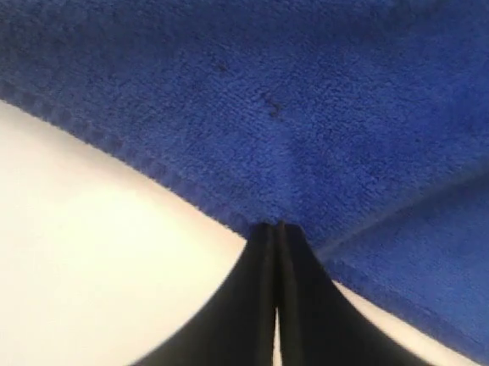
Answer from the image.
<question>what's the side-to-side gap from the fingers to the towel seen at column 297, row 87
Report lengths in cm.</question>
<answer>Right 0.7 centimetres</answer>
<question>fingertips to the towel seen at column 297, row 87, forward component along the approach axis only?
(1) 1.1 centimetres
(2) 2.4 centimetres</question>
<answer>2</answer>
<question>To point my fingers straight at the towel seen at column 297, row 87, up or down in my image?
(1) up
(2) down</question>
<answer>1</answer>
